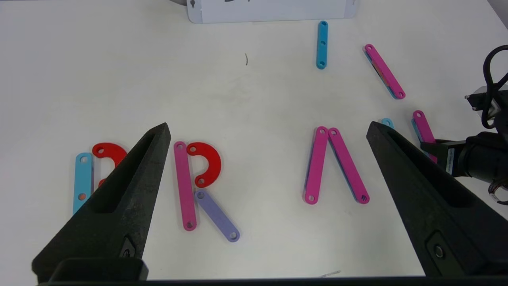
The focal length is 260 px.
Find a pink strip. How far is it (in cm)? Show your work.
Location: (346, 162)
Endpoints: (330, 128), (365, 203)
Apparent size = √((365 − 330)² + (203 − 128)²) = 83 px
Actual size ≈ 13.2 cm
Distance = focal length × actual size / apparent size = 260 × 13.2 / 83 = 41.3 cm
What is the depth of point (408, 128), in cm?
47.6
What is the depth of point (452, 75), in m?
0.55
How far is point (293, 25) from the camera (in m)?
0.54
